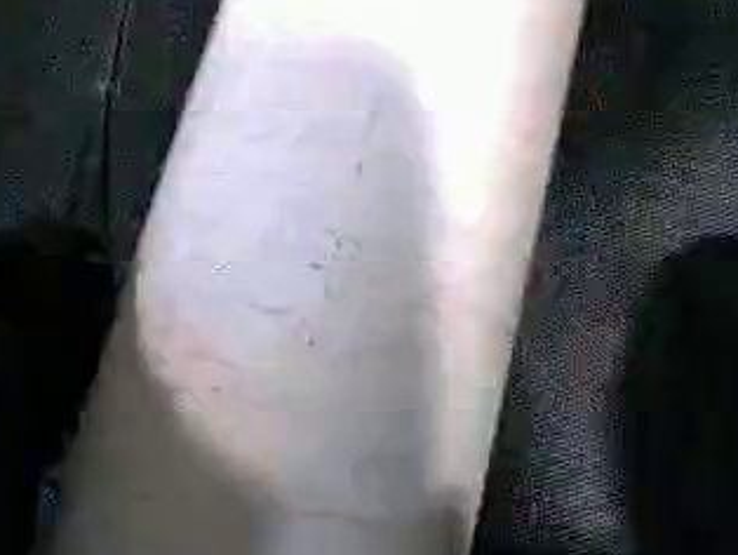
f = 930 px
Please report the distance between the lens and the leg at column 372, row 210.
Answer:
7.8 cm
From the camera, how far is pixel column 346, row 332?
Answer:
7.8 cm
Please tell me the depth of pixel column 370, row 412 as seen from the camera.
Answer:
7.8 cm
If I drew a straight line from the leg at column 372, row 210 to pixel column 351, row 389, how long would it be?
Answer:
1.5 cm
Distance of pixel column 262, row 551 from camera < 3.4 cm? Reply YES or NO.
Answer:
NO
